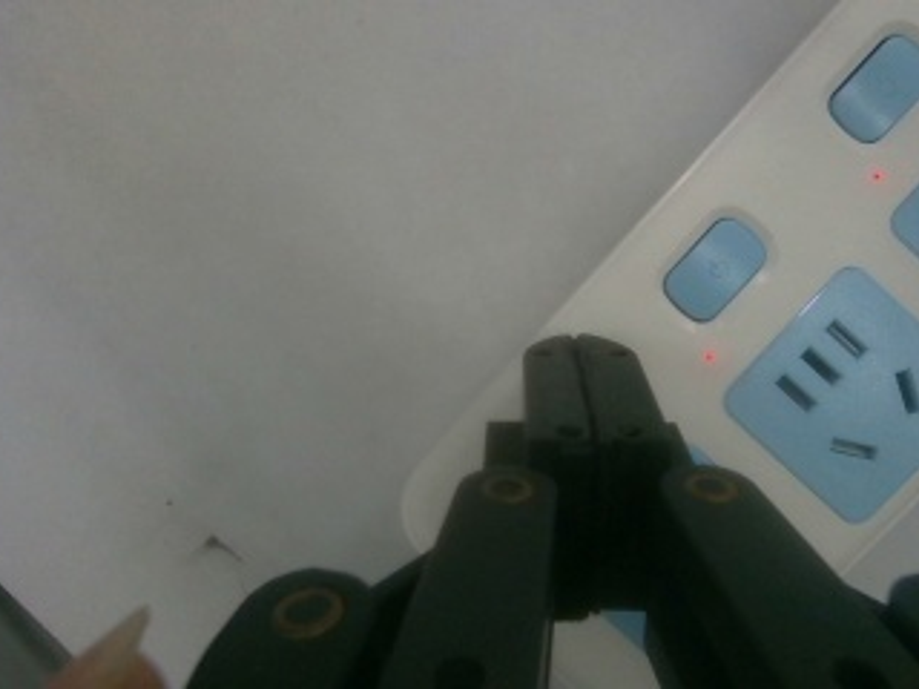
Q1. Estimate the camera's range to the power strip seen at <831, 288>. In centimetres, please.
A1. 10.8 centimetres

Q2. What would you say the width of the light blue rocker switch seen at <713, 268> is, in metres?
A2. 0.011 metres

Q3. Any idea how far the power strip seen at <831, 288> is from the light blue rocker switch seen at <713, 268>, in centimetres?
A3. 2.1 centimetres

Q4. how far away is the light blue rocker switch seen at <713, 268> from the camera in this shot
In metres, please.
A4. 0.109 metres

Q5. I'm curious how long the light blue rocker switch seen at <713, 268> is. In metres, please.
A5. 0.018 metres

